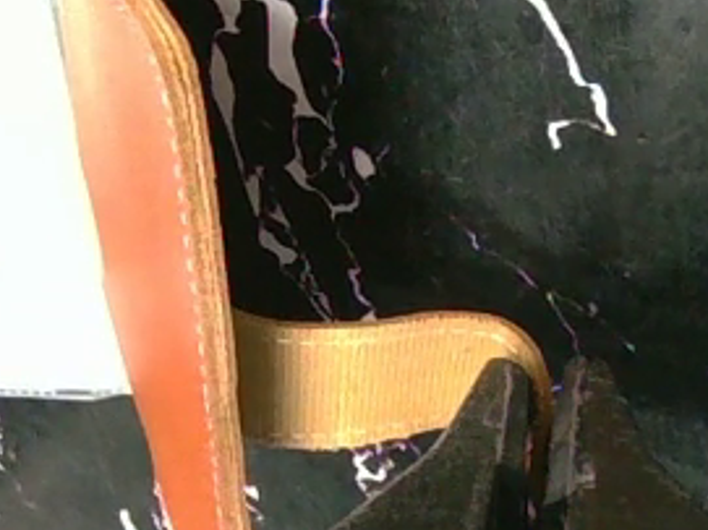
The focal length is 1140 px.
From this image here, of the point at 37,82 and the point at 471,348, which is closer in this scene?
the point at 471,348

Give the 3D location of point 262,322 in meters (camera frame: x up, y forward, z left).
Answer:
(-0.008, 0.174, 0.012)

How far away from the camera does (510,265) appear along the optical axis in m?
0.16

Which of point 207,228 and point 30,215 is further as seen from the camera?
point 30,215

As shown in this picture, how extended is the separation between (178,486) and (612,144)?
0.267 ft

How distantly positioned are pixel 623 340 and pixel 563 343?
1.0cm

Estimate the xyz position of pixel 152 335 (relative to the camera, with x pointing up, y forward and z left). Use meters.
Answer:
(-0.010, 0.175, 0.028)

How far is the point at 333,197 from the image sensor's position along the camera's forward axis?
17.8 centimetres

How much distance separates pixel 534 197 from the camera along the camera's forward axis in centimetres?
15.3

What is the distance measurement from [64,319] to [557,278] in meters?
0.10

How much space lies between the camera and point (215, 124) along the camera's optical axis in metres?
0.19

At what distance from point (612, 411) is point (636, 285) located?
3.4 cm

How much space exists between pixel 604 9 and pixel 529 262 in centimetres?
4.1

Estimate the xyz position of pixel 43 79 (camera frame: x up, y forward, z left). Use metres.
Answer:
(0.030, 0.199, 0.049)

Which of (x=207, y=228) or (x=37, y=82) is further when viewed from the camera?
(x=37, y=82)

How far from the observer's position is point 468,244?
0.540 feet

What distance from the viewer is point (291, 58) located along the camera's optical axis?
0.557 ft

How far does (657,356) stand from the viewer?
0.15 meters

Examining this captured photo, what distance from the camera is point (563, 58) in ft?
0.46

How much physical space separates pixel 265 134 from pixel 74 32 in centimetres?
3.3

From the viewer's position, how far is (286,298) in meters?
0.20
